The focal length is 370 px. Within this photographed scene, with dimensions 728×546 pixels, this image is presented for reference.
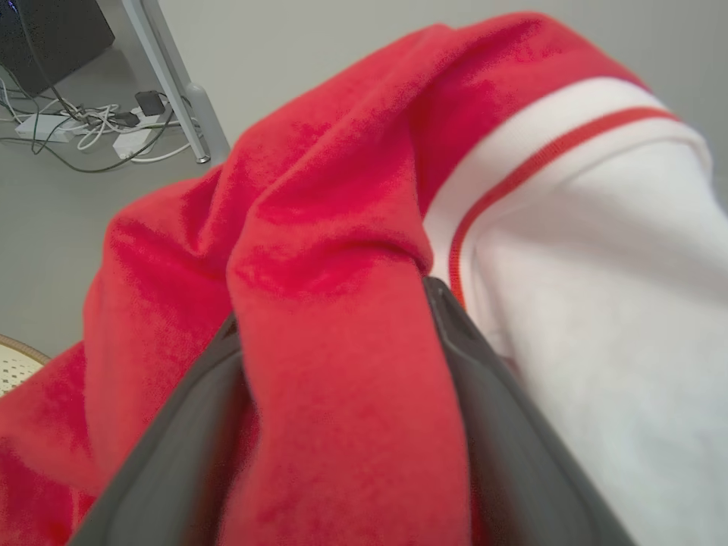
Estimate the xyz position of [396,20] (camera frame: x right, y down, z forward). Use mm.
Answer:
(41, -307, 442)

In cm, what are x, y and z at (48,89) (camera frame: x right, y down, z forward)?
(-116.0, -67.6, 129.2)

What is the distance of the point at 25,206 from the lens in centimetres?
93.6

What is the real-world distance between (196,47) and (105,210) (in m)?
0.506

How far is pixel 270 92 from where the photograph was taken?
591 mm

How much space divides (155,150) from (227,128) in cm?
43.7

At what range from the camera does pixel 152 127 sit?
3.346 ft

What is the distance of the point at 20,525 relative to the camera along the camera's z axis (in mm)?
96

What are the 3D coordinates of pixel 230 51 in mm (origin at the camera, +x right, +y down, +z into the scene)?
(-206, -344, 561)

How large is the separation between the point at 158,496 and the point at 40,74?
1807 millimetres

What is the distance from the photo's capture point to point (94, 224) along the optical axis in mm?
852

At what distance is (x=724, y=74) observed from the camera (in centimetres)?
36.3

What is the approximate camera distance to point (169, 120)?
1.036m

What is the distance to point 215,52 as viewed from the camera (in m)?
0.574

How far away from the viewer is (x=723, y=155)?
1.372 feet

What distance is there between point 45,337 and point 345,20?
761mm

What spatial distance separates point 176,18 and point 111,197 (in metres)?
0.529

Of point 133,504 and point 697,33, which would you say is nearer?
point 133,504

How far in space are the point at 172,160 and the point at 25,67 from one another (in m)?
0.830
